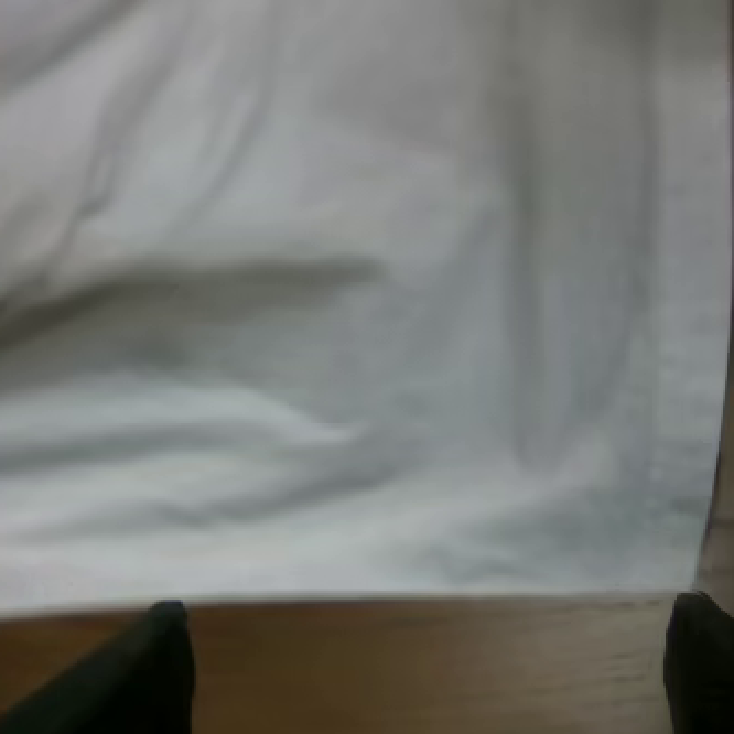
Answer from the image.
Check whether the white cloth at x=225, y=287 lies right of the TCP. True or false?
false
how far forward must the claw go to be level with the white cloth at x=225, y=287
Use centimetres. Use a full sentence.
Moving straight along its axis, the tool tip reaches the level of the white cloth at x=225, y=287 after 19.1 cm.
